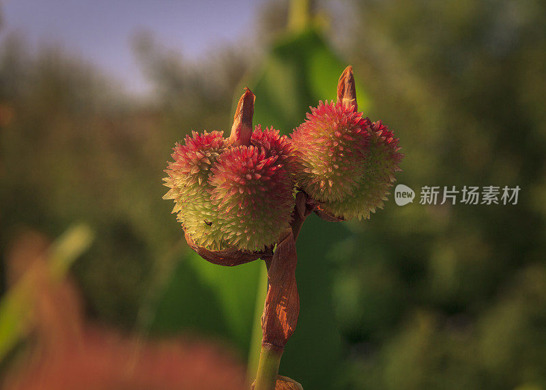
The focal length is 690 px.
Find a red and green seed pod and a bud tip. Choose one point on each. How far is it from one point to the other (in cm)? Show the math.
Red and green seed pod: pixel (233, 184), depth ≈ 17.2 cm
Bud tip: pixel (243, 119), depth ≈ 18.0 cm
Gap across the image ≈ 1.7 cm
Depth gap = 18.0 - 17.2 = 0.8 cm
Distance = sqrt(gap across the image^2 + depth gap^2) = sqrt(1.7^2 + 0.8^2) = 1.9 cm
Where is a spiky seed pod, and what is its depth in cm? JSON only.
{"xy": [196, 187], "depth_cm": 17.7}
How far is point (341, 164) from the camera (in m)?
0.179
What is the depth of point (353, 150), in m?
0.179
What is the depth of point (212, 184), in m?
0.175
